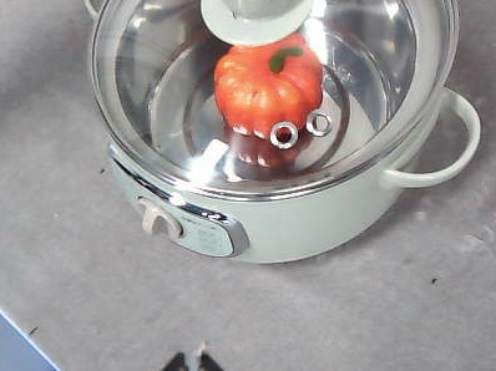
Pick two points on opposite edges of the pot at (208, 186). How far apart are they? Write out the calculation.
Physical size ≈ 24.3 cm
Opposite edges: (101, 112), (475, 112)
Apparent size = 475 − 101 = 374 px
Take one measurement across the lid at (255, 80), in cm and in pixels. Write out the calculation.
Physical size ≈ 23.1 cm
Opposite edges: (94, 80), (444, 80)
Apparent size = 444 − 94 = 350 px
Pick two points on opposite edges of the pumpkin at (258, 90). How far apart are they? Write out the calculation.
Physical size ≈ 8.0 cm
Opposite edges: (215, 100), (321, 77)
Apparent size = √((321 − 215)² + (100 − 77)²) = 108 px
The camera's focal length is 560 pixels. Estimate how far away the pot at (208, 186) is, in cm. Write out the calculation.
Distance = focal length × physical size ÷ apparent size = 560 × 24.3 ÷ 374 = 36.4 cm
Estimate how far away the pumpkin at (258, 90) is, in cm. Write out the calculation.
Distance = focal length × physical size ÷ apparent size = 560 × 8.0 ÷ 108 = 41.5 cm
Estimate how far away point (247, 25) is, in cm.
34.6
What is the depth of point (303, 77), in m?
0.410
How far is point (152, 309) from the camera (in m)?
0.471
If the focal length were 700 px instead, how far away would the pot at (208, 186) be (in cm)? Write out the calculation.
Distance = focal length × physical size ÷ apparent size = 700 × 24.3 ÷ 374 = 45.5 cm
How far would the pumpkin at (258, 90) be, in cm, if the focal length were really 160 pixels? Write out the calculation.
Distance = focal length × physical size ÷ apparent size = 160 × 8.0 ÷ 108 = 11.9 cm
